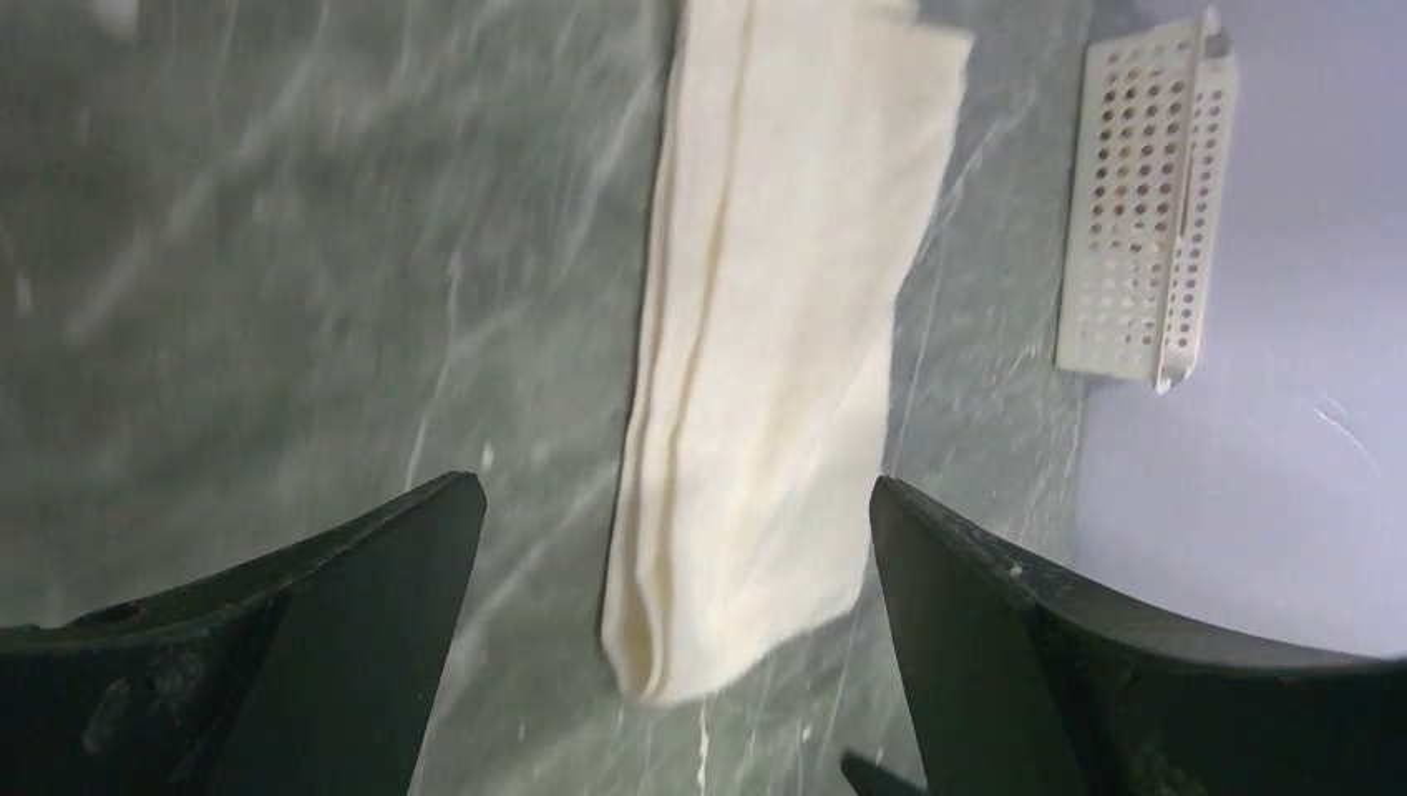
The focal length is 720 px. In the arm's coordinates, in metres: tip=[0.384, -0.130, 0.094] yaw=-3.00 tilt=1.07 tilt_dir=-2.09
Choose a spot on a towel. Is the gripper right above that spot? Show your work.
Towel: pixel (813, 82)
Where the gripper would land: (455, 435)
Error right in the image: about 0.148 m
Error up in the image: about 0.129 m
Image right, in the arm's axes = (cos(yaw), sin(yaw)) = (cos(-3.00), sin(-3.00)) = (-0.990, -0.141)
Image up, in the arm's axes = (-sin(yaw), cos(yaw)) = (0.141, -0.990)
Move = error right * image right + error up * image up = 0.148 * (-0.990, -0.141) + 0.129 * (0.141, -0.990) = (-0.128, -0.149) m
Target = tip + move = (0.384, -0.130) + (-0.128, -0.149) = (0.256, -0.279) m
Distance to move = sqrt((-0.128)^2 + (-0.149)^2) = 0.196 m
Lined up (within 0.02 m)? 0.196 >= 0.02, so no
